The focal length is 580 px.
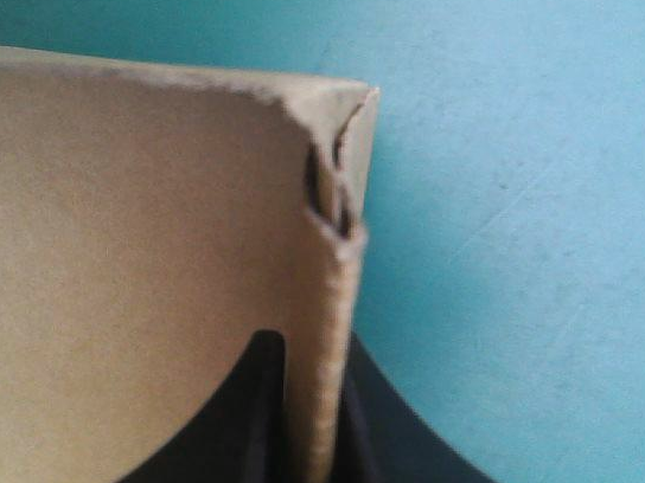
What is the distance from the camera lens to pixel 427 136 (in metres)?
0.208

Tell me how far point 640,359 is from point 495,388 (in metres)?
0.049

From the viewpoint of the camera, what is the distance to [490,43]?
0.204m

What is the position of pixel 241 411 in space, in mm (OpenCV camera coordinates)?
(-12, 25, 87)

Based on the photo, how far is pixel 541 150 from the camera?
0.672 ft

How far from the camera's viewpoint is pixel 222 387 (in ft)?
0.308

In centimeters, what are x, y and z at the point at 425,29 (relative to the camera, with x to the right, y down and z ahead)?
(3.6, -7.5, 20.6)

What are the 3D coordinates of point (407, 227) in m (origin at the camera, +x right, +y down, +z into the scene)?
(0.030, -0.005, 0.211)

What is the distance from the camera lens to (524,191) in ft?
0.677

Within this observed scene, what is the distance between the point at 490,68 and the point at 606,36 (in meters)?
0.038

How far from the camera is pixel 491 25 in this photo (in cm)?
20.4

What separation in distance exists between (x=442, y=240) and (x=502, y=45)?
0.231ft

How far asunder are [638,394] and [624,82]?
0.106 metres

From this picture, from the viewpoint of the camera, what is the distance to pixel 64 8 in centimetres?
21.6

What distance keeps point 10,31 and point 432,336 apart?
0.641 ft

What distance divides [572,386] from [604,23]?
0.124m

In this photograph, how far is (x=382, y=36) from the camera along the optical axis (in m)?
0.207

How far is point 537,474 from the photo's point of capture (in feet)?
0.699
